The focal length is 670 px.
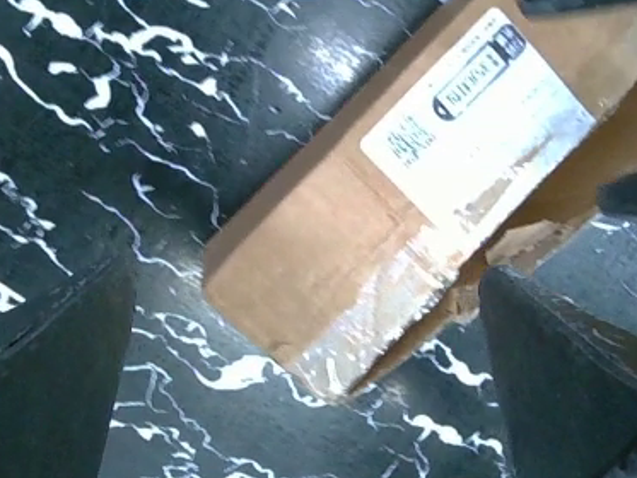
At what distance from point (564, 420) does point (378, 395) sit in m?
0.254

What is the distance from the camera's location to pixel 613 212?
23.8cm

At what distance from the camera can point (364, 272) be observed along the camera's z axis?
0.262 metres

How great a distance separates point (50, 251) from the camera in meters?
0.316

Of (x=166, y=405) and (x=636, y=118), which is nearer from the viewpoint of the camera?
(x=636, y=118)

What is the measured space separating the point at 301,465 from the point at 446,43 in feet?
0.735

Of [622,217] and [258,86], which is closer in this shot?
[622,217]

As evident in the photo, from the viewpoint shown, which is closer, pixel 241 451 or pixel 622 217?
pixel 622 217

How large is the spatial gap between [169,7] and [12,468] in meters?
0.256

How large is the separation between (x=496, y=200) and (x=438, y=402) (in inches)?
5.37

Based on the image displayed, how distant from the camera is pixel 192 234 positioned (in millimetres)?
323

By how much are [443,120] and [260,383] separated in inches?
6.52

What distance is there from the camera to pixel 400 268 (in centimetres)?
26.4

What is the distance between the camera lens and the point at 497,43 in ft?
0.825

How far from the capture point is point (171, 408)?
0.338 m

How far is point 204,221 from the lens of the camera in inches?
12.72

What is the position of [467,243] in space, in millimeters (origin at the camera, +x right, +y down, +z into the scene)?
(59, 1, 265)

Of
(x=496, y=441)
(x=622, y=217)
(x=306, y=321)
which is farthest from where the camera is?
(x=496, y=441)

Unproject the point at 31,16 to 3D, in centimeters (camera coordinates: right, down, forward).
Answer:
(-13.1, -10.2, 29.6)

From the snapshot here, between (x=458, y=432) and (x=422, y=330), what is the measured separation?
0.364ft

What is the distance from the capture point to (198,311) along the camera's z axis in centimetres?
33.1

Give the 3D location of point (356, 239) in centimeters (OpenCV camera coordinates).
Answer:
(1.4, 0.0, 25.9)

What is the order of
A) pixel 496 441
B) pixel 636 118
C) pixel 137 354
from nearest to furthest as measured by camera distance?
pixel 636 118 < pixel 137 354 < pixel 496 441
